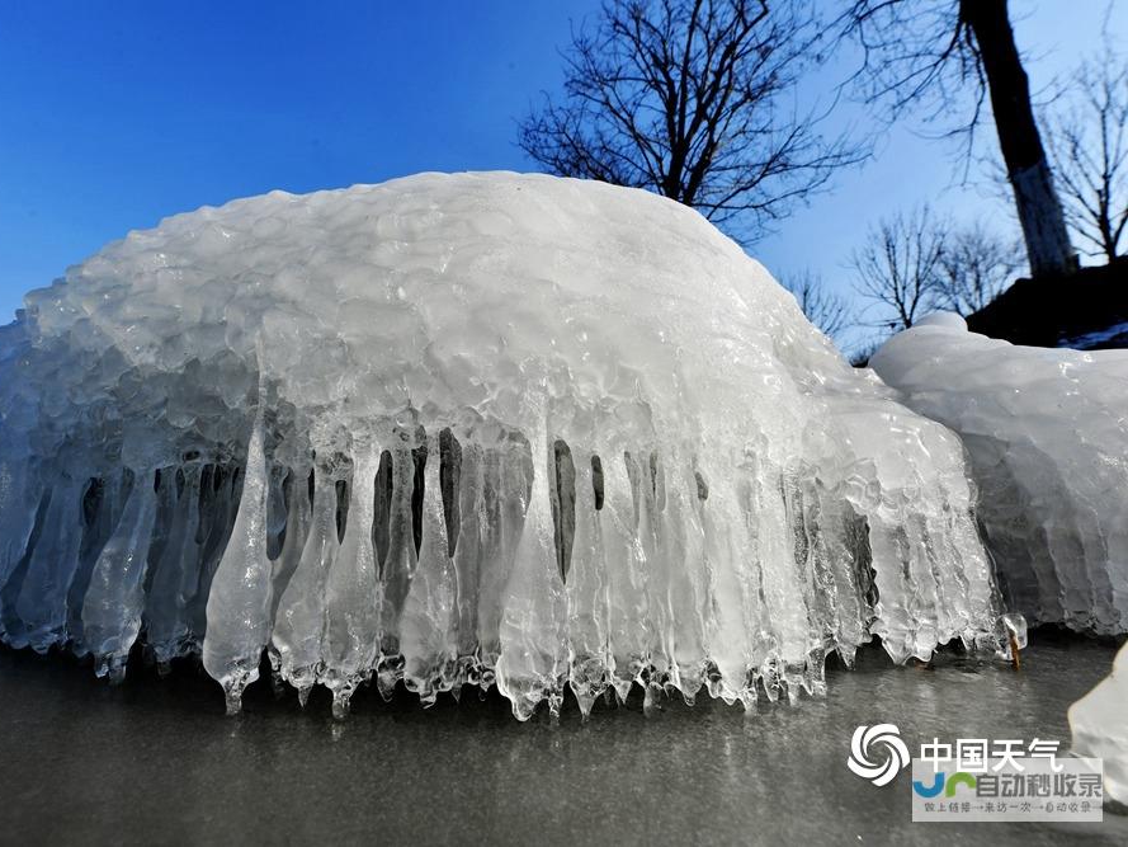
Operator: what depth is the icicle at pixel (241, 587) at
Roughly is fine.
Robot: The depth is 93 cm.
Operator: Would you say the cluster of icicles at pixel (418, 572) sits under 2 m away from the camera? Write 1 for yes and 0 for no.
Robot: 1
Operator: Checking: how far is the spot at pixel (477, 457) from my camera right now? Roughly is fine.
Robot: Roughly 100 cm from the viewpoint.
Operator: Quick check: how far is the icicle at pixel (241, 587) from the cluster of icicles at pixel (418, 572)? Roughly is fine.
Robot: It comes to 22 cm.
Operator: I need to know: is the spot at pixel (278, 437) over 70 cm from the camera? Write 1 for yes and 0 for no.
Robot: 1
